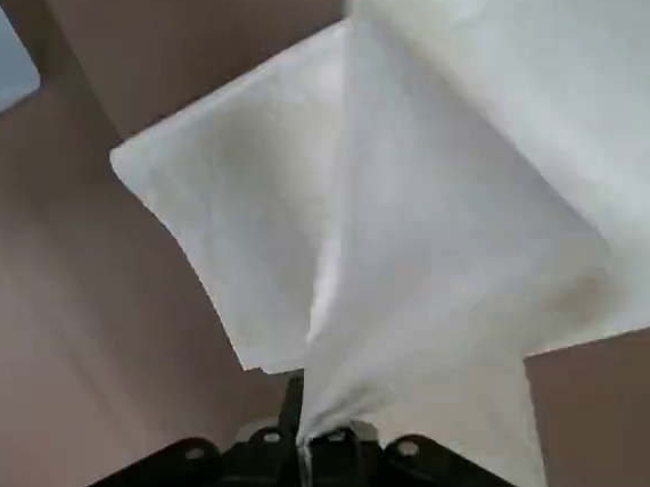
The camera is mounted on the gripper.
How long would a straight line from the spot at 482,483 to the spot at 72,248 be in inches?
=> 17.6 in
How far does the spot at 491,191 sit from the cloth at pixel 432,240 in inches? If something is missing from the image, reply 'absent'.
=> 1.9 in
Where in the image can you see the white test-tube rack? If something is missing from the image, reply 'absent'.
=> absent
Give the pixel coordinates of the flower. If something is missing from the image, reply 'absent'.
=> absent
